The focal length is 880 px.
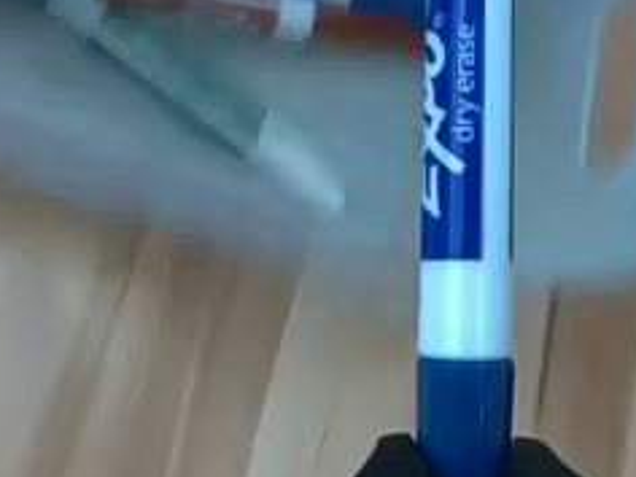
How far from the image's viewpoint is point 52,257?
0.728 feet

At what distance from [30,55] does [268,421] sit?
0.110 metres

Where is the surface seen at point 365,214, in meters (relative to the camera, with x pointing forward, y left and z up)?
(0.260, -0.014, 0.007)

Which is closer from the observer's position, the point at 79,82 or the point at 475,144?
the point at 475,144

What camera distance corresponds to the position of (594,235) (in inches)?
8.26

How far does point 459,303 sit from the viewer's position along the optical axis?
0.094 m

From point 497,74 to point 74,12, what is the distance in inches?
6.40

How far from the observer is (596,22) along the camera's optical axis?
25.2 cm

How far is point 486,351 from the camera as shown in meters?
0.093

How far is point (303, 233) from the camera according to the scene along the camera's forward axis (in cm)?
25.2

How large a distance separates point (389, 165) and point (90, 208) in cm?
8.9

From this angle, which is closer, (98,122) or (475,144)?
(475,144)

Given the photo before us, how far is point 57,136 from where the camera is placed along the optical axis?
22.5 centimetres

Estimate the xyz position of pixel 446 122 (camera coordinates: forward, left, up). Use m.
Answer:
(0.097, -0.014, 0.013)

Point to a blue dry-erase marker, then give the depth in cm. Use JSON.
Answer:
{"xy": [459, 144], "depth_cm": 9.6}

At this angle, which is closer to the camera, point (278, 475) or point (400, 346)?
point (278, 475)

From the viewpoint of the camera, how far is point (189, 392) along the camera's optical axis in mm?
229

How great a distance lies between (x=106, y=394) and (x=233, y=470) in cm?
3.9
